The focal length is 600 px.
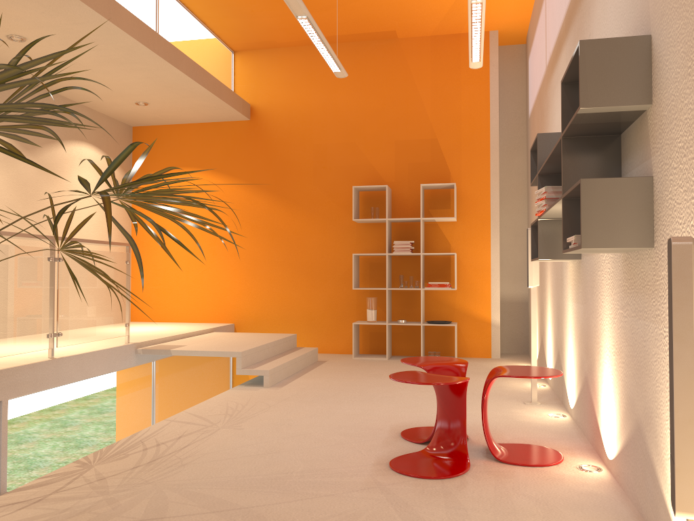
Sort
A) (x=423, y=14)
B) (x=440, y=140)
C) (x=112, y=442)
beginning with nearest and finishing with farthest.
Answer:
(x=112, y=442)
(x=423, y=14)
(x=440, y=140)

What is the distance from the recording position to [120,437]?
17.2 feet

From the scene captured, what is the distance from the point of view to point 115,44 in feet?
17.0

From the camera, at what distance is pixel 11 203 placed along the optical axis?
19.4 ft

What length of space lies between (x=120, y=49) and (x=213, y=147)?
8.33 ft

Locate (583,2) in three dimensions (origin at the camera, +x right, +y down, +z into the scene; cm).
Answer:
(140, -153, 356)

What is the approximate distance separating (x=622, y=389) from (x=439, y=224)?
4.60m

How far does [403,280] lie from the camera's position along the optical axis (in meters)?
6.98

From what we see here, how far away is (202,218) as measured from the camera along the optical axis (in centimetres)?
323

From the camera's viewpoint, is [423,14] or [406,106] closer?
[423,14]

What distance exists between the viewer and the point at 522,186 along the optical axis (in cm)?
746

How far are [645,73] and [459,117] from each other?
503 cm

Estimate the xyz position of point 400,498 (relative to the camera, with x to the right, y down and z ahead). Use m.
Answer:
(0.23, 1.02, 2.58)

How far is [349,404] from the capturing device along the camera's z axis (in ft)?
14.7

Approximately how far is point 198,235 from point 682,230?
21.7 ft

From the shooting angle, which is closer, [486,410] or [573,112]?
[573,112]

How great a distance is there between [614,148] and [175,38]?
197 inches

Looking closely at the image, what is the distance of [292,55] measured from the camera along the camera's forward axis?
7596 millimetres

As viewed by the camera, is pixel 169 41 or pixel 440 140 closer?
pixel 169 41

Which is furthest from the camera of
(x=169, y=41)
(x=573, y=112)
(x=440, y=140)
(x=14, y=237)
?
(x=440, y=140)

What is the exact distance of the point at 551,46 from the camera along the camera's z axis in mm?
5019

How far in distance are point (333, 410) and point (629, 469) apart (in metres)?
2.14

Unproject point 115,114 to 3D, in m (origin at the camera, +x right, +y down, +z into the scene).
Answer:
(-2.86, -1.80, 7.42)
